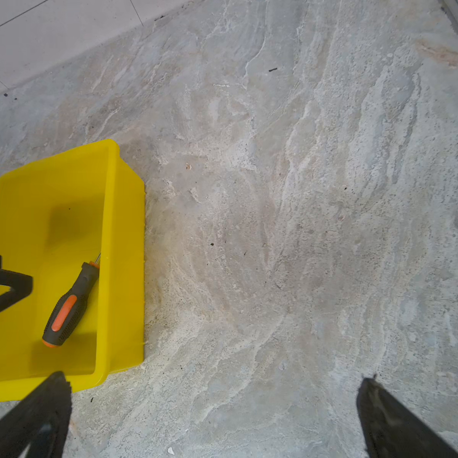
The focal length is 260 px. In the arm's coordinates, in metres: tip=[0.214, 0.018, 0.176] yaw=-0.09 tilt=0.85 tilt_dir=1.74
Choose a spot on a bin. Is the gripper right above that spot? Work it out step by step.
Bin: pixel (126, 258)
Going straight down, the gripper lands at: (274, 356)
Gap right in the picture ≈ -0.144 m
Gap up in the picture ≈ 0.092 m
Picture right, in the arm's axes = (cos(yaw), sin(yaw)) = (cos(-0.09), sin(-0.09)) = (0.996, -0.090)
Picture up, in the arm's axes = (-sin(yaw), cos(yaw)) = (0.090, 0.996)
Move = gap right * picture right + gap up * picture up = -0.144 * (0.996, -0.090) + 0.092 * (0.090, 0.996) = (-0.135, 0.105) m
New position = tip + move = (0.214, 0.018) + (-0.135, 0.105) = (0.079, 0.123) m
Distance to move = sqrt((-0.135)^2 + 0.105^2) = 0.171 m
Lined up (within 0.02 m)? 0.171 >= 0.02, so no
